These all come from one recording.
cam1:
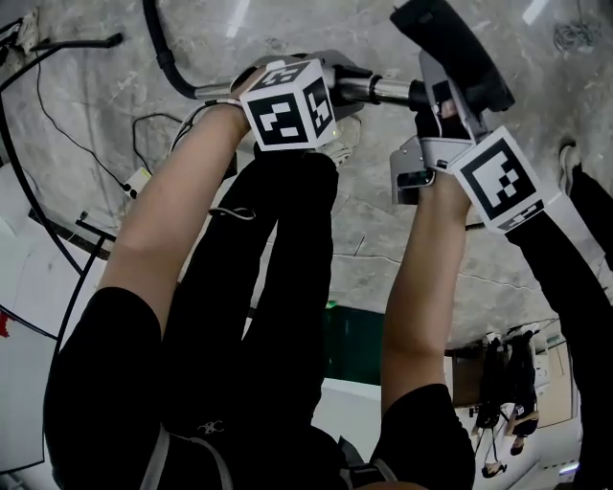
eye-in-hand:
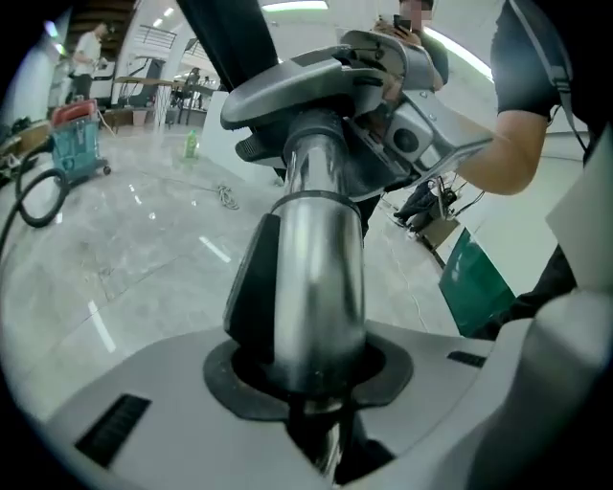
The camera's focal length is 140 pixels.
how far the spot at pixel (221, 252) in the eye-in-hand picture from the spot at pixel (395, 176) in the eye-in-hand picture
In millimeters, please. 511
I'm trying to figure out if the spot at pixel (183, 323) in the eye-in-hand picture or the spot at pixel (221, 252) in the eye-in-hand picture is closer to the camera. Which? spot at pixel (183, 323) in the eye-in-hand picture
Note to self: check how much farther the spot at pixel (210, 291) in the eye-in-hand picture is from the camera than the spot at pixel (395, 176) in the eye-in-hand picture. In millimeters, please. 228
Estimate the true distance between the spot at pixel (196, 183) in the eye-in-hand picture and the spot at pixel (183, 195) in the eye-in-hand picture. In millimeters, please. 165
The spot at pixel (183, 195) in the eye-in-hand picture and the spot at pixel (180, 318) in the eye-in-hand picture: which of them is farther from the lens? spot at pixel (183, 195) in the eye-in-hand picture
